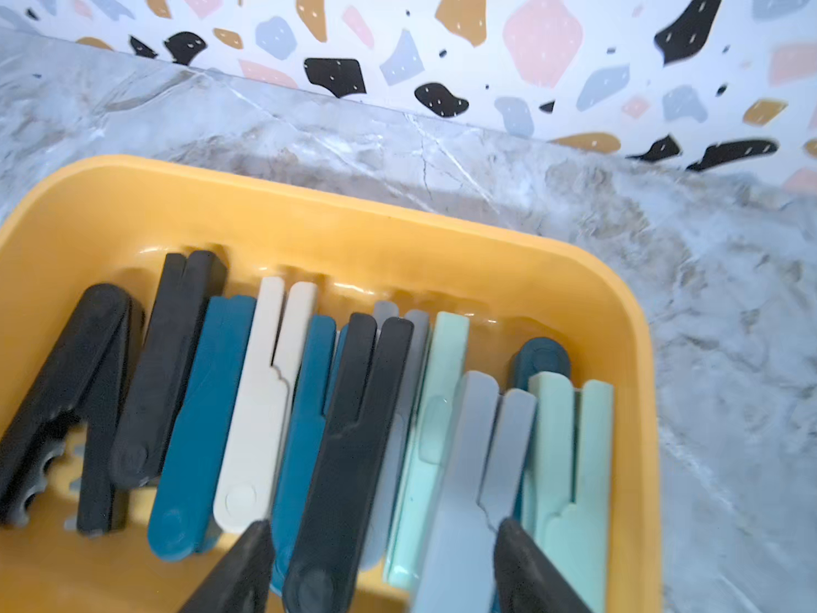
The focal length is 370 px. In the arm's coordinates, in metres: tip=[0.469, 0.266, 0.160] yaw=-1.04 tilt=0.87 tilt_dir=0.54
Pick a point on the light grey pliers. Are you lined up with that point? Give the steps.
Light grey pliers: at (464, 515)
Spot straight below the gripper: (389, 518)
Error right in the picture ~ 0.034 m
Error up in the picture ~ 0.002 m
Picture right, in the arm's axes = (cos(yaw), sin(yaw)) = (cos(-1.04), sin(-1.04)) = (0.506, -0.862)
Picture up, in the arm's axes = (-sin(yaw), cos(yaw)) = (0.862, 0.506)
Move = error right * picture right + error up * picture up = 0.034 * (0.506, -0.862) + 0.002 * (0.862, 0.506) = (0.019, -0.028) m
New position = tip + move = (0.469, 0.266) + (0.019, -0.028) = (0.488, 0.238) m
Length of the move = sqrt(0.019**2 + (-0.028)**2) = 0.034 m
Lined up (within 0.02 m)? 0.034 >= 0.02, so no
